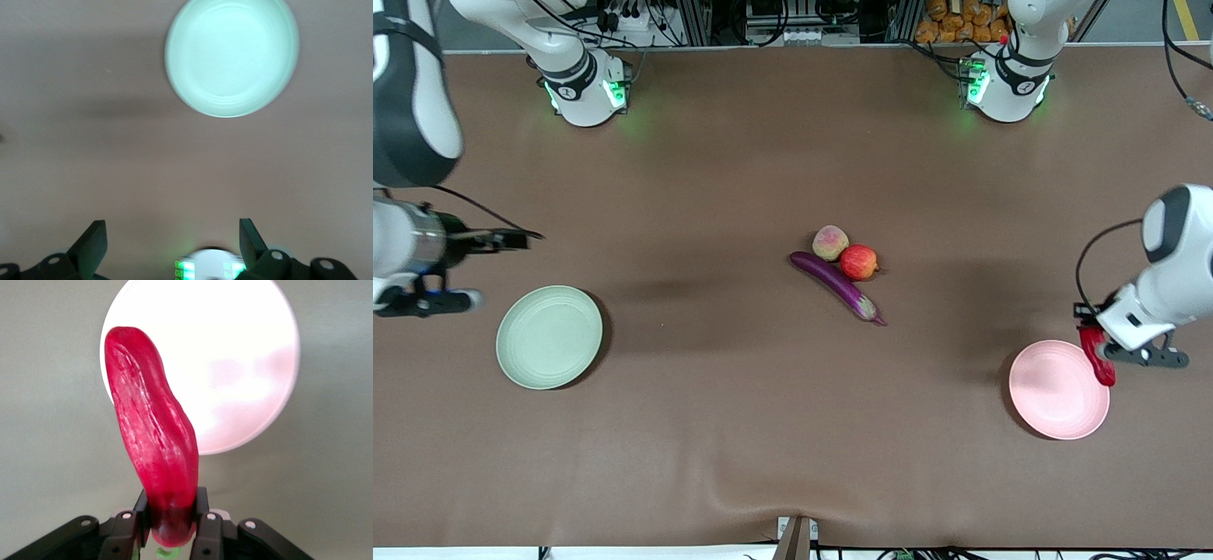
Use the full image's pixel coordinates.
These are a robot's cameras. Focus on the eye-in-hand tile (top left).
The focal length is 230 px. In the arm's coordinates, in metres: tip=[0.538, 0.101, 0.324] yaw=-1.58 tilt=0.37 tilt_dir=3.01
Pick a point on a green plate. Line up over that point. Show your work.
Green plate: pixel (231, 55)
Spot straight below the gripper: (187, 97)
Error right in the picture: about 0.080 m
Error up in the picture: about 0.074 m
Picture right, in the arm's axes = (cos(yaw), sin(yaw)) = (cos(-1.58), sin(-1.58)) = (-0.009, -1.000)
Picture up, in the arm's axes = (-sin(yaw), cos(yaw)) = (1.000, -0.009)
Move = error right * picture right + error up * picture up = 0.080 * (-0.009, -1.000) + 0.074 * (1.000, -0.009) = (0.073, -0.081) m
Goal = tip + move = (0.538, 0.101) + (0.073, -0.081) = (0.611, 0.020) m
Length of the move = sqrt(0.073^2 + (-0.081)^2) = 0.109 m
Lined up to begin with (within 0.02 m)? 0.109 >= 0.02, so no
